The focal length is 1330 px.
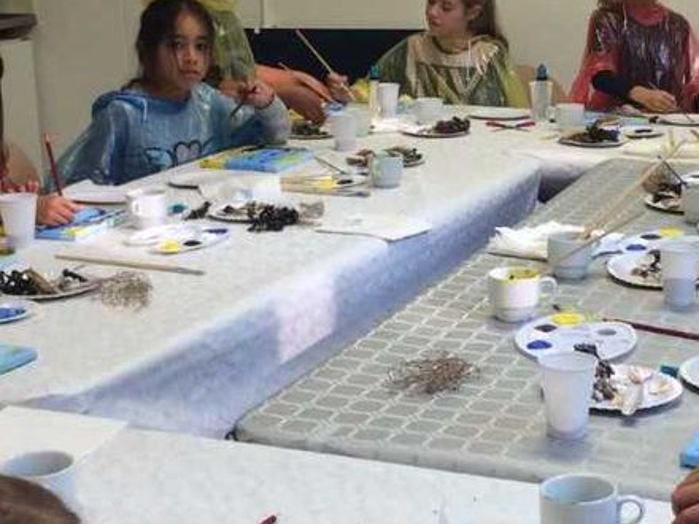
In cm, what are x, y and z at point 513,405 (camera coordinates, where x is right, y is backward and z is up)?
(23, -185, -20)

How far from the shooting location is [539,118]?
4.32 m

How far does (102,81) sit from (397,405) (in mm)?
4935

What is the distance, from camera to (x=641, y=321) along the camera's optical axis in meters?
2.19

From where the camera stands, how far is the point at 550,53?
5.70 metres

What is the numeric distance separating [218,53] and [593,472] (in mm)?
2904

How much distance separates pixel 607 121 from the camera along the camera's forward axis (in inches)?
166

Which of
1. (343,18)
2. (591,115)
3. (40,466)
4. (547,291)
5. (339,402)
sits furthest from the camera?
(343,18)

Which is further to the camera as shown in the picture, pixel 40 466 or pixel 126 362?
pixel 126 362

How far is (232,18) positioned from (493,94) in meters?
1.08

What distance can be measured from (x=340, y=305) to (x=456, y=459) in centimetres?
89

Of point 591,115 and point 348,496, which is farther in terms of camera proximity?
point 591,115

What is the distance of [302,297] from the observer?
2.42m

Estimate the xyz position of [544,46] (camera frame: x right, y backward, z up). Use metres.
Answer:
(0.84, -5.71, 0.94)

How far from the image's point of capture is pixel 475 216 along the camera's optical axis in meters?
3.11

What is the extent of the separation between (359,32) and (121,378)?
13.7 ft

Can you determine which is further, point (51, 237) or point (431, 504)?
point (51, 237)

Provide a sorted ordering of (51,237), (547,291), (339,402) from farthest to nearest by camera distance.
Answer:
1. (51,237)
2. (547,291)
3. (339,402)

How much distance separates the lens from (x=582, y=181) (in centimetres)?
329

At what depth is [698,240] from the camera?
2.54 meters

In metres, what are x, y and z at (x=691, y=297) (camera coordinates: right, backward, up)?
(0.59, -2.27, -0.06)

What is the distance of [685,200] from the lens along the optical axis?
287cm

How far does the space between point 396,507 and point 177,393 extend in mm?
668
